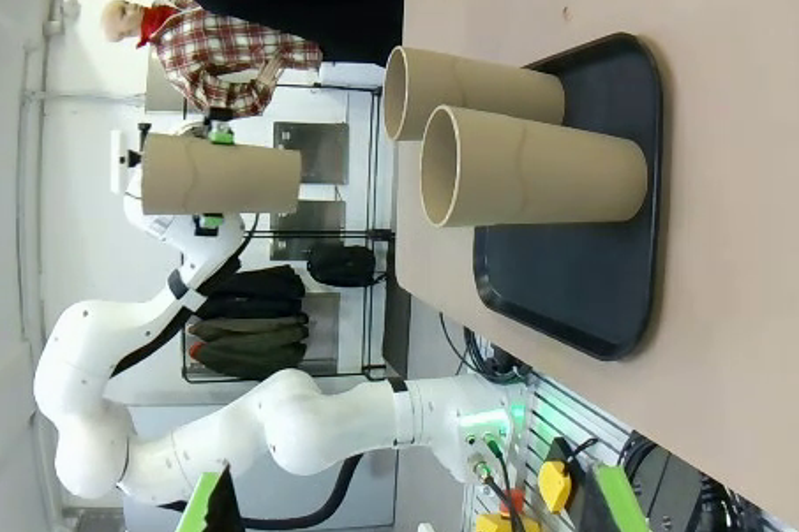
Input: Quick one: the cup narrower than 200 mm? Yes or no?
Output: yes
Input: Picture-wise, does getting the tray at (x=574, y=280) to the cup require moving it down or up?
Output: up
